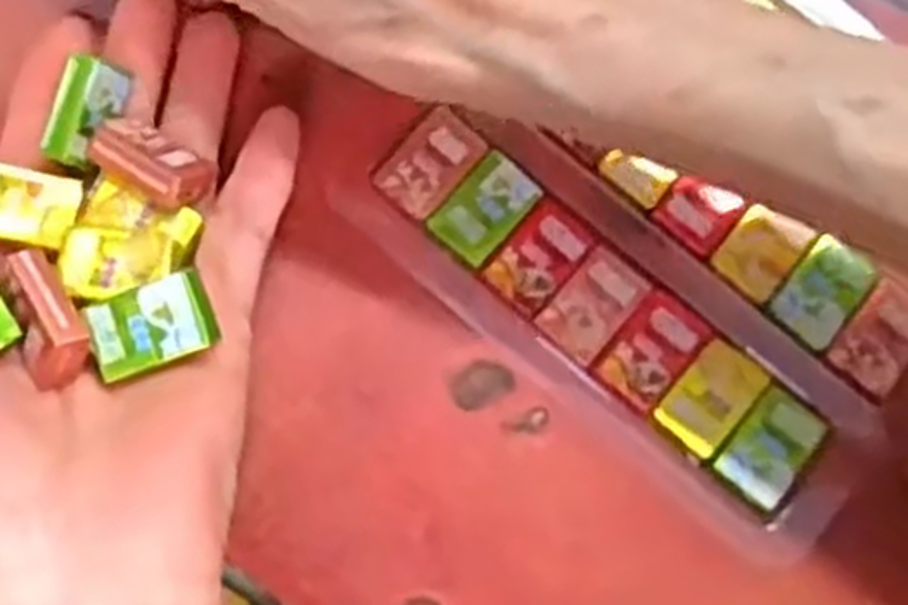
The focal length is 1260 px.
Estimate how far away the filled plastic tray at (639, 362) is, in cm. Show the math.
Edges: (389, 122), (850, 496)
Physical span ≈ 14.1 cm
Apparent span = √((850 − 389)² + (496 − 122)²) = 594 px
Distance from the camera = focal length × physical span ÷ apparent span = 1260 × 14.1 ÷ 594 = 29.9 cm
